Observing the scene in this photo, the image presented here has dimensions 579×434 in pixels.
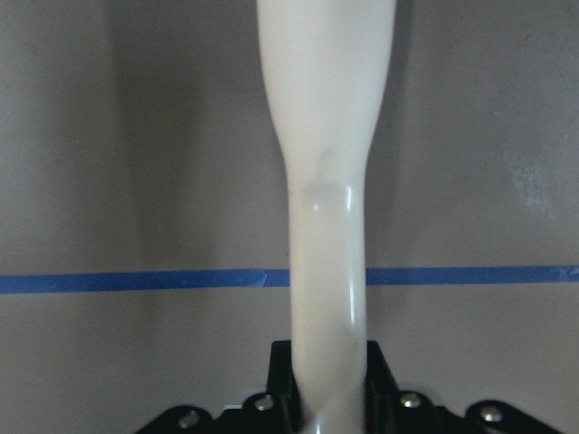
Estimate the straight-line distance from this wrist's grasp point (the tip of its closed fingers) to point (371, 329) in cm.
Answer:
6.8

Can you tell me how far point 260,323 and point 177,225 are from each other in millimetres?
66

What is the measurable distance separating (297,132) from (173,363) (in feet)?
0.53

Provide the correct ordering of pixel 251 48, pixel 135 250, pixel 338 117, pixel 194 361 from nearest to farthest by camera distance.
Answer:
pixel 338 117
pixel 251 48
pixel 135 250
pixel 194 361

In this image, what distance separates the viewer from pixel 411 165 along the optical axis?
189 mm

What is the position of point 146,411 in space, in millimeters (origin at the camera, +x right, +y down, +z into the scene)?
(-81, 108, 234)

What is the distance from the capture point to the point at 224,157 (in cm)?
18.3

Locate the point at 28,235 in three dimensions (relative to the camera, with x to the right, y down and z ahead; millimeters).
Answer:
(-120, 8, 191)

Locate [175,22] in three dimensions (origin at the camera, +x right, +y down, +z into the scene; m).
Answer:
(-0.045, -0.076, 0.163)

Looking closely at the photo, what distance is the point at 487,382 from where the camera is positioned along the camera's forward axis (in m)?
0.24

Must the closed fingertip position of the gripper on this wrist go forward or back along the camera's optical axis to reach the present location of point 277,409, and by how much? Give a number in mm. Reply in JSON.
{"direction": "back", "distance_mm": 49}

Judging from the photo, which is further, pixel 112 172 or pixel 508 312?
pixel 508 312

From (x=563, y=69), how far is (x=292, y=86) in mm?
134

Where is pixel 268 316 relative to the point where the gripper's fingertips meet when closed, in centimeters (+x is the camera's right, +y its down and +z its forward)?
(-2.5, -0.8, 5.4)

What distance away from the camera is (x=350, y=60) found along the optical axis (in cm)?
11.1

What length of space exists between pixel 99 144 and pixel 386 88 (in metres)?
0.12

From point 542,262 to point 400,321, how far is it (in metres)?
0.08

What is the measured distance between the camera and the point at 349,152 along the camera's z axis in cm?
11.7

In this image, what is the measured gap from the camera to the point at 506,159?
19.1 centimetres

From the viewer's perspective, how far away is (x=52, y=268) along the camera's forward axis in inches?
7.80

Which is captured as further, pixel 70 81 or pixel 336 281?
pixel 70 81

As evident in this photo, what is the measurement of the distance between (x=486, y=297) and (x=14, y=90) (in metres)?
0.24

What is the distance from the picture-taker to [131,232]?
7.63 inches

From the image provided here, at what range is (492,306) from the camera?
22.1cm

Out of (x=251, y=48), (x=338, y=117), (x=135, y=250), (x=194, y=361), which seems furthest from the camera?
(x=194, y=361)

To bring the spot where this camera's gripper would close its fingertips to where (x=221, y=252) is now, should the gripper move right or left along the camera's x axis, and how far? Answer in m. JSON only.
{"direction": "left", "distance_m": 0.046}

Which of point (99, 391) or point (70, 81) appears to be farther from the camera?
point (99, 391)
